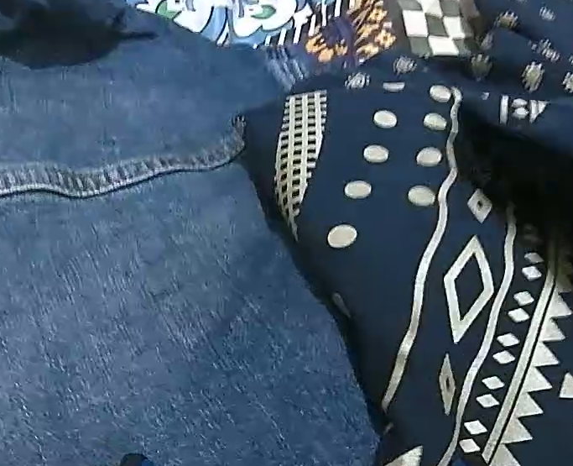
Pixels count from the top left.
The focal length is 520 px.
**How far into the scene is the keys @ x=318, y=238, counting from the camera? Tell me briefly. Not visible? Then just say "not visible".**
not visible

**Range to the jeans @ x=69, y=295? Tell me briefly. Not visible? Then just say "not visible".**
I'd estimate 14.4 centimetres.

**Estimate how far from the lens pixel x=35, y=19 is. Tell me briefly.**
It's about 19.3 centimetres away.

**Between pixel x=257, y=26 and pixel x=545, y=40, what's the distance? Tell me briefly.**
roughly 16.2 centimetres

